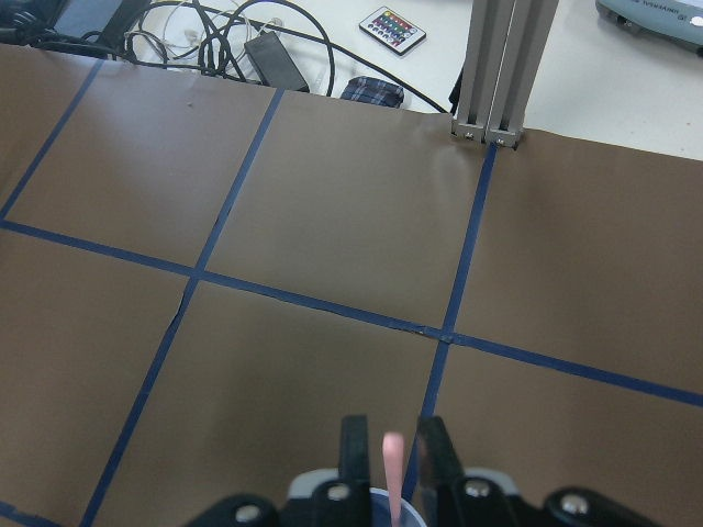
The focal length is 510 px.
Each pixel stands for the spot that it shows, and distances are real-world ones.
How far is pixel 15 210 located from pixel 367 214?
0.379 m

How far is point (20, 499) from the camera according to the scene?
16.53 inches

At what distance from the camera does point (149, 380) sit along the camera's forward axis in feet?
1.485

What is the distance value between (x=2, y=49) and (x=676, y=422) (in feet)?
2.812

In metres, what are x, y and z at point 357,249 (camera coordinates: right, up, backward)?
(0.000, 0.010, -0.488)

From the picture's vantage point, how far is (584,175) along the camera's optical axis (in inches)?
19.67

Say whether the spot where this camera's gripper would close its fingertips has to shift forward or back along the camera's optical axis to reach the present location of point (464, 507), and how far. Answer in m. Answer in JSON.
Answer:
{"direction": "back", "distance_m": 0.053}

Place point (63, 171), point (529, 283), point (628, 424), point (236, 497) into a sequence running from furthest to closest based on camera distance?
1. point (63, 171)
2. point (529, 283)
3. point (628, 424)
4. point (236, 497)

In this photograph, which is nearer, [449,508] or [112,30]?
[449,508]

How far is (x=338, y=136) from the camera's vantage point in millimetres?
546

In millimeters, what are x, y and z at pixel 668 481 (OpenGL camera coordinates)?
(236, -168, -383)

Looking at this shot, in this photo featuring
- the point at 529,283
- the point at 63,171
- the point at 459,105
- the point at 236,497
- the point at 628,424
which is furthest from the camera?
the point at 63,171

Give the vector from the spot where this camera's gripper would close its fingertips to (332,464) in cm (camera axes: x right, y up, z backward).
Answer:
(-3.2, -10.6, -25.0)

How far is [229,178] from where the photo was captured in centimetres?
53.6

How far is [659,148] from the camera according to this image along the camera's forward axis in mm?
586

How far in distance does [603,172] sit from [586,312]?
14.9 centimetres

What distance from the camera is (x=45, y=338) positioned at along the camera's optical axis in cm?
47.8

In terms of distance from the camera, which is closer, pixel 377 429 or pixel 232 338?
pixel 377 429

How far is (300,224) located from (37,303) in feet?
0.877

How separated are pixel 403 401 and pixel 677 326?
24.2 cm

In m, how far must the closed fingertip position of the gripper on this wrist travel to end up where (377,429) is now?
0.270

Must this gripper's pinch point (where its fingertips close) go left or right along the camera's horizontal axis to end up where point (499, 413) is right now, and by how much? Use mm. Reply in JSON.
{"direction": "right", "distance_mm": 105}

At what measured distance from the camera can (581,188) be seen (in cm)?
49.4

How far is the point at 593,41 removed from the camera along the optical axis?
66.4cm

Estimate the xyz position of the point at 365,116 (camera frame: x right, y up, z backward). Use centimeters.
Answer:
(0.8, 15.6, -55.4)

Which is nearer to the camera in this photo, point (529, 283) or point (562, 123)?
point (529, 283)

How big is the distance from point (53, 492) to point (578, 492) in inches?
17.99
